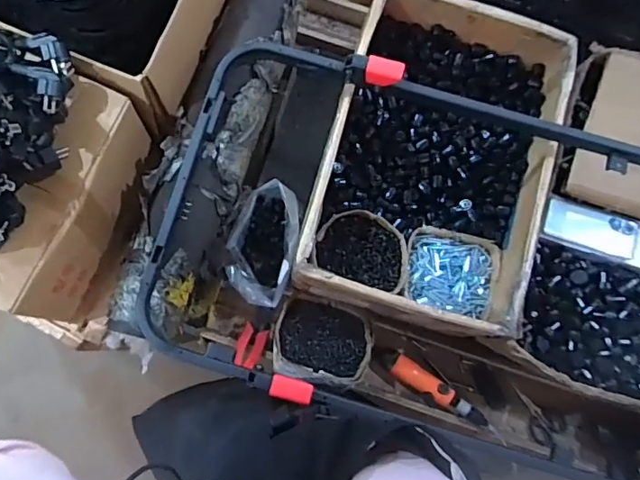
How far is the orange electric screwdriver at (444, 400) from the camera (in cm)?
90.8
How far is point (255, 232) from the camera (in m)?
0.840
